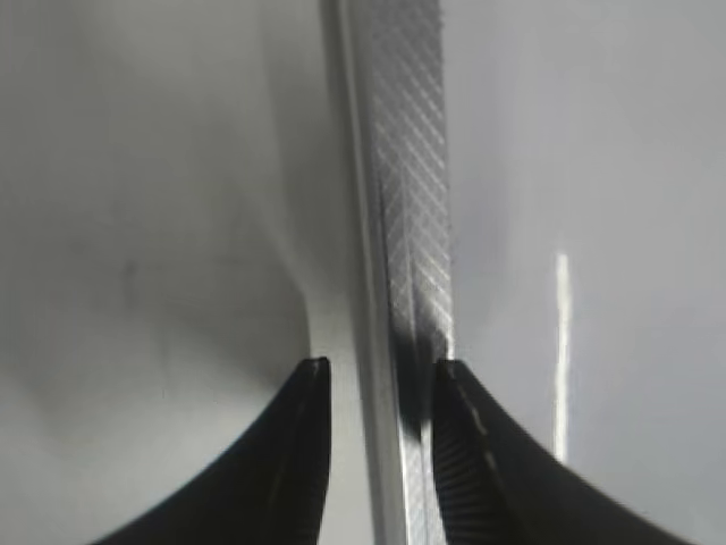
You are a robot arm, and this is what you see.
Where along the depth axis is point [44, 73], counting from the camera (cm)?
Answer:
About 10.2 cm.
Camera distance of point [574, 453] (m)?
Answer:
About 0.157 m.
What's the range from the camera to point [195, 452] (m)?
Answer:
About 0.133 m.
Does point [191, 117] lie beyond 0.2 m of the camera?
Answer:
No.
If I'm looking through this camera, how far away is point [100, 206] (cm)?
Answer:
About 11.1 cm.
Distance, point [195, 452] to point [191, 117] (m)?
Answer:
About 0.077 m.
